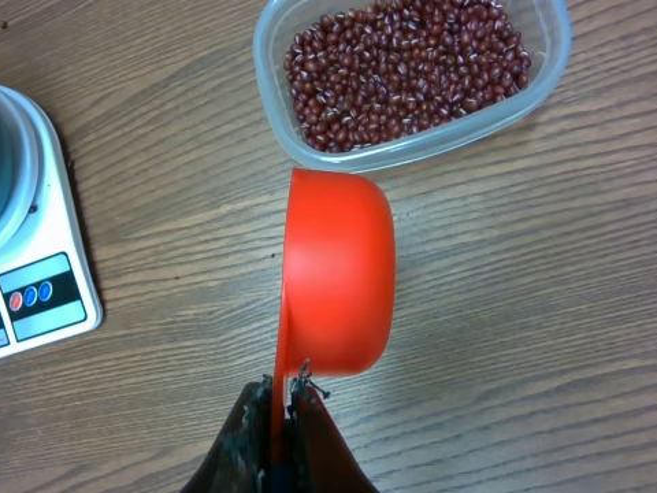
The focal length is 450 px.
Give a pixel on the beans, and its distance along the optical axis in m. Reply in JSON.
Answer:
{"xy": [405, 62], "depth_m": 0.272}

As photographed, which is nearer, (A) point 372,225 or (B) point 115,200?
(A) point 372,225

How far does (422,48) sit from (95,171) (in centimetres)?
26.0

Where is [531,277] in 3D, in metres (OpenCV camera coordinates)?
(0.128, 0.019, 0.292)

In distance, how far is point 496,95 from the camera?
10.05 inches

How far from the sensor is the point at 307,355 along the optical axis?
0.10 m

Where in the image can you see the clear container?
(548, 82)

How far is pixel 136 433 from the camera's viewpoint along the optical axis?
1.064 feet

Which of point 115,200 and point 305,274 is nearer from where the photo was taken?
point 305,274

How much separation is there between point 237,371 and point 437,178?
0.636ft

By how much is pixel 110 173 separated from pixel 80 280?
3.44 inches

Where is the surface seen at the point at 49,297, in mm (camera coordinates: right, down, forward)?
(-213, 39, 321)

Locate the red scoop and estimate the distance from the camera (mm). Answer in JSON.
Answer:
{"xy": [334, 274], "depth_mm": 99}

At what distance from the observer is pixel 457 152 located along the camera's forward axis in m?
0.30

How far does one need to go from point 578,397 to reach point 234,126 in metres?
0.29

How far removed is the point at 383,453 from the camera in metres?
0.30

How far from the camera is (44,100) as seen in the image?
0.35m

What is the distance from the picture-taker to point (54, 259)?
1.045 ft

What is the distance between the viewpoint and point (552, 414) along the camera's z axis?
0.29 m

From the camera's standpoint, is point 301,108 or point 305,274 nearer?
point 305,274
